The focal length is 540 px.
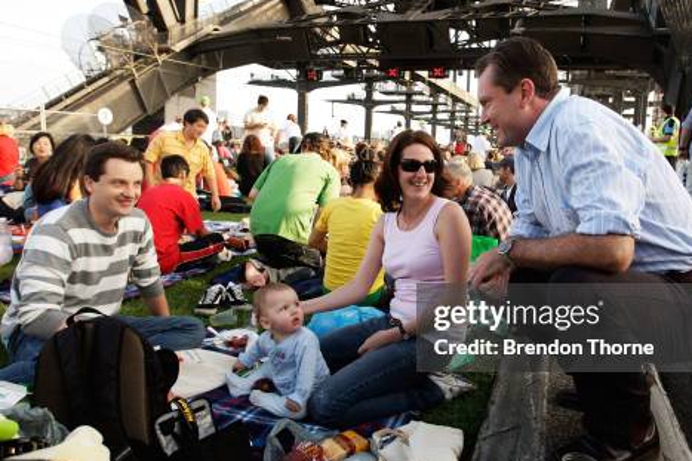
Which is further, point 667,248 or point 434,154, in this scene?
point 434,154

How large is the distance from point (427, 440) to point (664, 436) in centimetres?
113

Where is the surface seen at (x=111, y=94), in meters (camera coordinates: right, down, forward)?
(-12.23, -7.11, 27.65)

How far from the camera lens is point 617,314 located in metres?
2.07

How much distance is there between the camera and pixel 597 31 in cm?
2647

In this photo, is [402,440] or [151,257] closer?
[402,440]

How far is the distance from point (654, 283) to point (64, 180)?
4.94m

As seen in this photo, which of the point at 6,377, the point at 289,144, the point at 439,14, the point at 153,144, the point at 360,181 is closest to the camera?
the point at 6,377

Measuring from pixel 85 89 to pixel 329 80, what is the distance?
2547 centimetres

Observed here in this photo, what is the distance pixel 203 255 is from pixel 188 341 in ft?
7.85

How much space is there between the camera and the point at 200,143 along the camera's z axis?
26.9 feet

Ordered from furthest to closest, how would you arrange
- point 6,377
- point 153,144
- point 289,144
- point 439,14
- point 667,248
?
1. point 439,14
2. point 289,144
3. point 153,144
4. point 6,377
5. point 667,248

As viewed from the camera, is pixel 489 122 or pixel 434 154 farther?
pixel 434 154

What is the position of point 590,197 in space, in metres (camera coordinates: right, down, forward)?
(0.89, -0.12, 1.96)

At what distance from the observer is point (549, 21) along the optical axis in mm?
28297

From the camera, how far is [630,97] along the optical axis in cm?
4525

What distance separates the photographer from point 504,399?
3.06 m

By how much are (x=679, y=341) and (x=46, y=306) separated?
298 cm

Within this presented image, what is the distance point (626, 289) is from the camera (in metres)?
2.04

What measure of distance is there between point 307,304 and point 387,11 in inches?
1455

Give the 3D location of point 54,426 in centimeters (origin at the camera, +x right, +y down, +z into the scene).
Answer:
(-111, 75, 202)

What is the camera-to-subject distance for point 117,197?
2.95 metres

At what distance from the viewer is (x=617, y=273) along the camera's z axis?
2.04 metres
